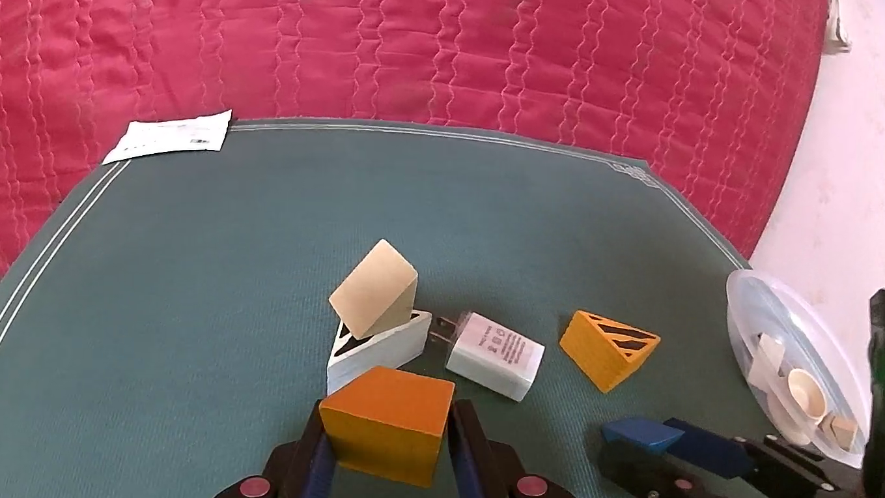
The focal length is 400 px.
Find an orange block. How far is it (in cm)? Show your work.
Pixel: (390, 426)
Edge pixels: (318, 407), (443, 436)
Span in the image = √((443 − 318)² + (436 − 407)²) = 128 px
Physical span ≈ 3.2 cm
Depth = focal length × physical span ÷ span in the image = 400 × 3.2 ÷ 128 = 10.0 cm
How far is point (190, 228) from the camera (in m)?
0.270
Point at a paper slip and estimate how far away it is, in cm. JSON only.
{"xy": [174, 141], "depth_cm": 37.4}
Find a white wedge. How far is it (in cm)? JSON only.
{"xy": [379, 350], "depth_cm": 17.8}
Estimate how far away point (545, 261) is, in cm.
29.2
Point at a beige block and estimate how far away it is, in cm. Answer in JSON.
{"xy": [374, 298], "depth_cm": 17.3}
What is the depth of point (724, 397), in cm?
20.6
